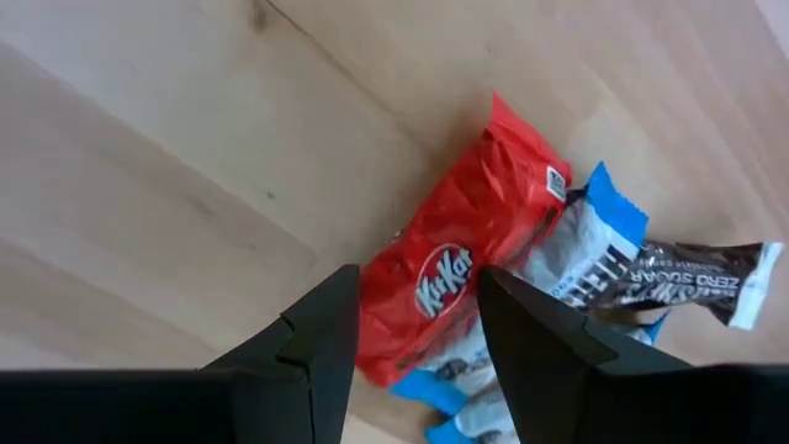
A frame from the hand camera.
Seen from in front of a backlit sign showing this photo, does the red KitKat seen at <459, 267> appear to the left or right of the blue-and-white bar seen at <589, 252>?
left

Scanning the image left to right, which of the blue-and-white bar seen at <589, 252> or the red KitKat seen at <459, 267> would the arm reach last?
the blue-and-white bar

